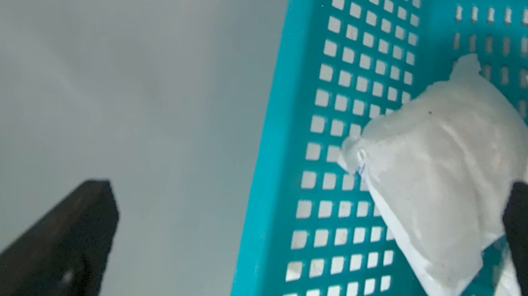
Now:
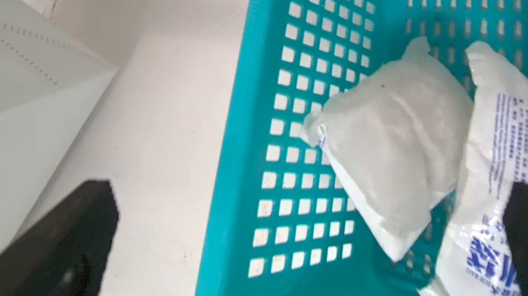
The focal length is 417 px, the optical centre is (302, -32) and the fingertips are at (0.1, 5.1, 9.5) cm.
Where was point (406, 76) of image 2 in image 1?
[456, 101]
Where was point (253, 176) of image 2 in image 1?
[287, 204]
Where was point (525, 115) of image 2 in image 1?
out of view
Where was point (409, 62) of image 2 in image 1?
[459, 84]
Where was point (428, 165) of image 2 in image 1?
[480, 204]
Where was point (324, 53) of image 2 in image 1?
[365, 70]
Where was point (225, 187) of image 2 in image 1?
[256, 215]
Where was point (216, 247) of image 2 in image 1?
[247, 280]
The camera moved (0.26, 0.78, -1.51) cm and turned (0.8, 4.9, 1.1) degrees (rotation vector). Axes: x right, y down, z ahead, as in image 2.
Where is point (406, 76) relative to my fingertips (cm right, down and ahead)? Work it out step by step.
Match in image 1: (456, 101)
Lens distortion: small
With the camera's turn undone = (456, 101) rotated by (-0.8, -4.9, -1.1) degrees = (420, 101)
Parallax in y = 101 - 76 = 25 px
Pixels from centre = 101 - (-32) = 133 px
Depth = (focal length * move down - pixels from centre * move ahead) / parallax = (417 * 0.78 - 133 * (-1.51)) / 25 = (325.26 - (-200.83)) / 25 = 526.09 / 25 = 21.0 cm
Right of the camera ≈ 5.2 cm
Down from the camera ≈ 5.1 cm
From the fingertips = (right, down, depth) - fingertips = (5.2, 5.1, 21.0) - (0.1, 5.1, 9.5) = (5.1, 0.0, 11.5) cm
Would closing now pinch that exact spot? no
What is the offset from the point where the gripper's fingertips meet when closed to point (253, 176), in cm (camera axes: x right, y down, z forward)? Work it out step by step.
Match in image 1: (287, 204)
Lens distortion: small
With the camera's turn undone = (287, 204) rotated by (-0.8, -4.9, -1.1) degrees = (256, 214)
Parallax in y = 214 - 176 = 38 px
Pixels from centre = 214 - (-32) = 246 px
Depth = (focal length * move down - pixels from centre * move ahead) / parallax = (417 * 0.78 - 246 * (-1.51)) / 38 = (325.26 - (-371.46)) / 38 = 696.72 / 38 = 18.3 cm
Right of the camera ≈ -2.2 cm
Down from the camera ≈ 8.6 cm
From the fingertips = (right, down, depth) - fingertips = (-2.2, 8.6, 18.3) - (0.1, 5.1, 9.5) = (-2.3, 3.5, 8.8) cm
Would closing now pinch that exact spot? no
